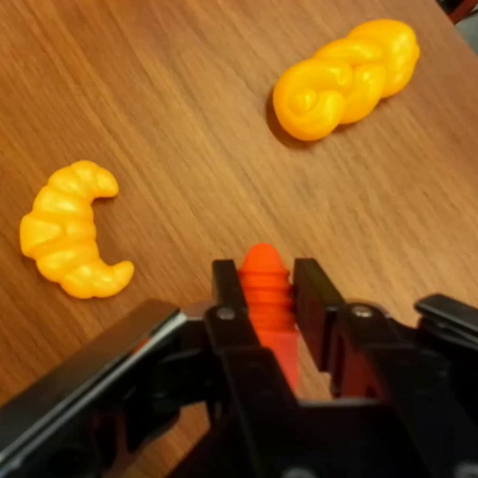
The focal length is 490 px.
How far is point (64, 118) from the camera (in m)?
0.248
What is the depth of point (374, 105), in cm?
24.2
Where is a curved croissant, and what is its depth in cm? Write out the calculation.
Location: (58, 226)
Edges: (60, 169), (85, 297)
Size in the image = sqrt((85 - 60)^2 + (297 - 169)^2) = 130 px
Real size ≈ 6.1 cm
Distance from the camera = focal length * real size / size in the image = 490 * 6.1 / 130 = 23.0 cm
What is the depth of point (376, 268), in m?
0.247
